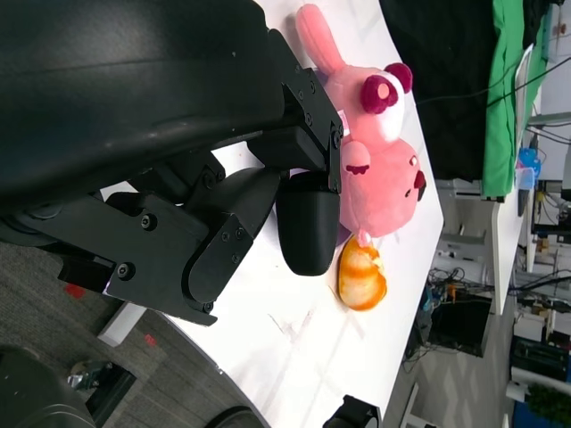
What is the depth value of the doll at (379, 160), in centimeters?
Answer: 34.9 centimeters
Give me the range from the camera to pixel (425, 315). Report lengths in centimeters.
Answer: 145.5 centimeters
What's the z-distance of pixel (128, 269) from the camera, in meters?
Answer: 0.083 meters
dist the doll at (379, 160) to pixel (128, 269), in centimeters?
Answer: 30.2 centimeters
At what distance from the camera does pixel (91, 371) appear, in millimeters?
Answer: 859 millimeters
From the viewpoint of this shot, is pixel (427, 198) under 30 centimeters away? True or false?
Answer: False
